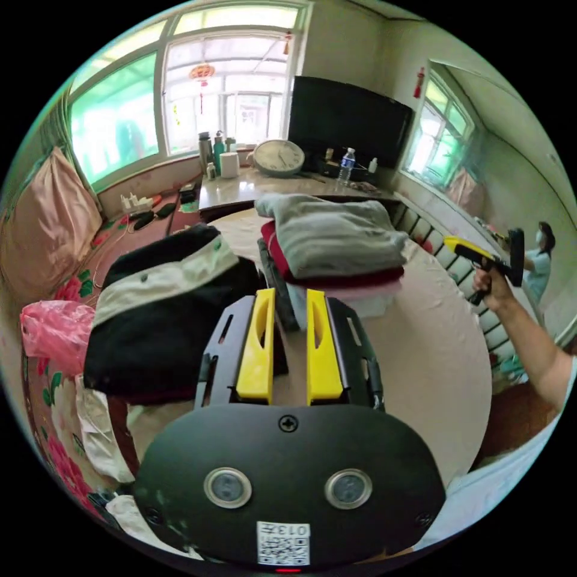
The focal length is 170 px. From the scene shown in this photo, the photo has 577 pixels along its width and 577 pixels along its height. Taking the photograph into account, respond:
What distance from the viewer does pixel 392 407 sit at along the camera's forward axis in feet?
1.24

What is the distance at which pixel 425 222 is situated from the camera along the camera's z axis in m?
1.07

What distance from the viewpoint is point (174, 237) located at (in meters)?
0.33

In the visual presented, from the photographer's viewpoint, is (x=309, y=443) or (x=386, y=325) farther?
(x=386, y=325)

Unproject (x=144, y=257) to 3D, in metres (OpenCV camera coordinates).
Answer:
(-0.351, -0.087, 0.307)

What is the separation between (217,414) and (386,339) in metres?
0.58

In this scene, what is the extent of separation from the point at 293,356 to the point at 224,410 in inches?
16.59

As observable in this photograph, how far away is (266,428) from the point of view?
0.04 meters

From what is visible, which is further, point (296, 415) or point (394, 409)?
point (394, 409)

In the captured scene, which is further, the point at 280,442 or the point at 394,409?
the point at 394,409

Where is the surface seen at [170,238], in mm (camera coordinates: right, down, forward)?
(-288, -133, 332)

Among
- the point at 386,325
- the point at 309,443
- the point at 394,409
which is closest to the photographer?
the point at 309,443

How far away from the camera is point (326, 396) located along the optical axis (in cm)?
6.2

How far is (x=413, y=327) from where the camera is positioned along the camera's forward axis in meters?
0.54

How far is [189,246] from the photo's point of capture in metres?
0.34

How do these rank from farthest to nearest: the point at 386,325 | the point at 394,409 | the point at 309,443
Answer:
1. the point at 386,325
2. the point at 394,409
3. the point at 309,443

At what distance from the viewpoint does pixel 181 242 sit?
0.34 metres

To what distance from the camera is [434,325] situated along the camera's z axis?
558mm

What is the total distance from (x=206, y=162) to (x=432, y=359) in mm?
1951

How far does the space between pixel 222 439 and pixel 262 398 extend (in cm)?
2.4

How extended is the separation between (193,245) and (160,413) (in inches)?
17.94

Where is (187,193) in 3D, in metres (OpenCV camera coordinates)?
(-0.825, -0.798, 1.049)

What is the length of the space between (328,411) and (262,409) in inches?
0.89
